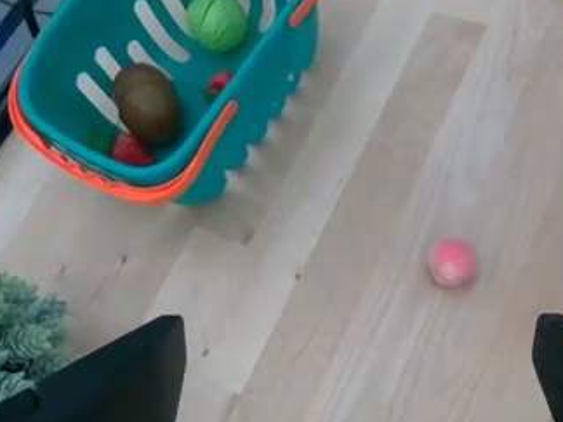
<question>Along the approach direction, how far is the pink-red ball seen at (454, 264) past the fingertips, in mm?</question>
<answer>248 mm</answer>
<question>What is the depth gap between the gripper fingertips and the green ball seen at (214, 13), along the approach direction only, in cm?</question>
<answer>39.6 cm</answer>
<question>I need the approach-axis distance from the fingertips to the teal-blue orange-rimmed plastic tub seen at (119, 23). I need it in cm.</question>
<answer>37.6 cm</answer>
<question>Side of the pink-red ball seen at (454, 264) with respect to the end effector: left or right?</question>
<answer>Right</answer>
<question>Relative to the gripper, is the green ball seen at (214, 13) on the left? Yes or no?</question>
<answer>Yes</answer>
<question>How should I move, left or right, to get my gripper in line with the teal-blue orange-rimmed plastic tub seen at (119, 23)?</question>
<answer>Left</answer>
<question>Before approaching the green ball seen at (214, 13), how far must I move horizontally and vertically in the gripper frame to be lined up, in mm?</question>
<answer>Left: 92 mm, up: 78 mm</answer>
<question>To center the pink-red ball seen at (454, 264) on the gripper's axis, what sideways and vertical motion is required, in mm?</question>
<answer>Right: 82 mm, down: 82 mm</answer>
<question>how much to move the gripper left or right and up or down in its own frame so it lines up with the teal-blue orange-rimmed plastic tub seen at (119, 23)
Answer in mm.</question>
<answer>Left: 164 mm, up: 70 mm</answer>
